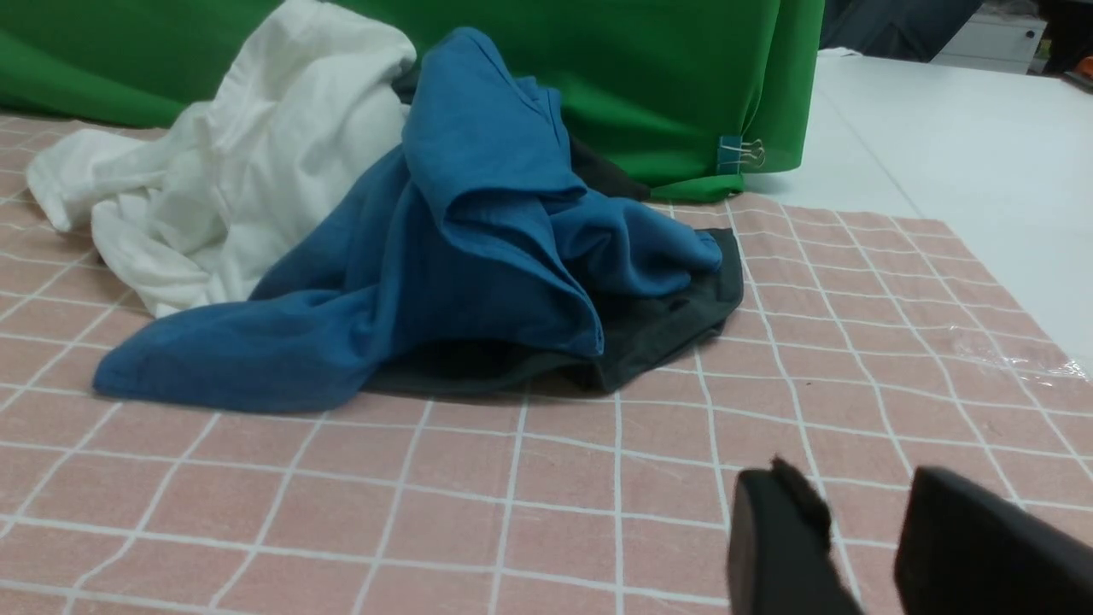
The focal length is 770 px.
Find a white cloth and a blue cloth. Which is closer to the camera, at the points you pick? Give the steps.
White cloth: at (199, 202), depth ≈ 47.6 cm
Blue cloth: at (468, 240), depth ≈ 37.3 cm
Depths: 37.3 < 47.6
Closer: blue cloth
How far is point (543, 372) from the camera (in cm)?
43.0
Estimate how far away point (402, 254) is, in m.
0.389
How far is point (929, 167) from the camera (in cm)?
78.2
